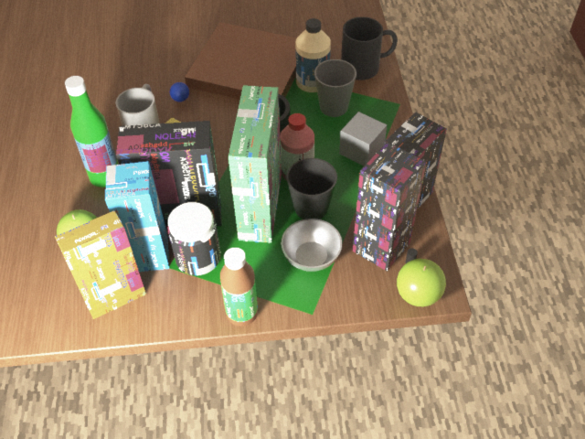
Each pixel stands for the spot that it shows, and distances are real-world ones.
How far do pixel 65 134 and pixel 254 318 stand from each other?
1.887 feet

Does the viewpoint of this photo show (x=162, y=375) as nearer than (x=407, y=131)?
No

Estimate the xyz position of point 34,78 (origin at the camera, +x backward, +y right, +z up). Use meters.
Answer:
(-1.523, -0.551, 0.301)

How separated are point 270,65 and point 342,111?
192mm

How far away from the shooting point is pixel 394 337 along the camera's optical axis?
6.452ft

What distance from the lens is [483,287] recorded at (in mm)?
2061

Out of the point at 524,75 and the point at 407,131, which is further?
the point at 524,75

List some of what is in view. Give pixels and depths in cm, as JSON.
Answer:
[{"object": "cup", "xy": [312, 182], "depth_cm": 129.0}, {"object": "block", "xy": [362, 138], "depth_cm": 131.5}]

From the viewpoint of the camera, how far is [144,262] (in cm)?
119.5

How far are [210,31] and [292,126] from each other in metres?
0.492

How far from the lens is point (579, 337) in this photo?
1.958m

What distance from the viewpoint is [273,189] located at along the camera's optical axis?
1221 millimetres

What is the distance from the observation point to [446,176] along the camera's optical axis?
91.35 inches

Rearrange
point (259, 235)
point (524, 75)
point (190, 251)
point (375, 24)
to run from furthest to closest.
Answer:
point (524, 75), point (375, 24), point (259, 235), point (190, 251)

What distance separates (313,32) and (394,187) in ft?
1.566

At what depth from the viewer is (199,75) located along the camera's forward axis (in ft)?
4.851

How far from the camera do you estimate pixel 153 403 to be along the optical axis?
6.090 ft

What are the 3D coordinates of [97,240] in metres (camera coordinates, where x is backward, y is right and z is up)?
(-1.032, -0.282, -0.031)
